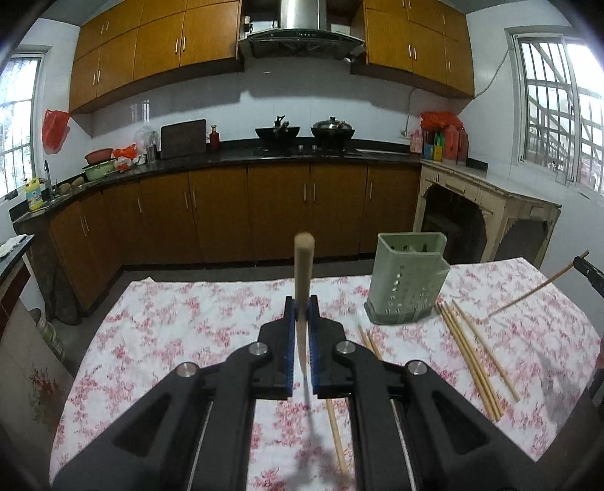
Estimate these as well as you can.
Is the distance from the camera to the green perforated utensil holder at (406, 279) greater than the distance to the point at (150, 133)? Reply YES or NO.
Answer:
NO
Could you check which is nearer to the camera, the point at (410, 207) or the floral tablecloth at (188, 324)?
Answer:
The floral tablecloth at (188, 324)
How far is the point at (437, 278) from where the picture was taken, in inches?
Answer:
12.8 in
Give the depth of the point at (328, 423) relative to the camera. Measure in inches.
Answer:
8.6 in
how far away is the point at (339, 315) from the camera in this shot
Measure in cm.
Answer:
38.9 cm
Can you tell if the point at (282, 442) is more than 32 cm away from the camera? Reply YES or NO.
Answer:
NO
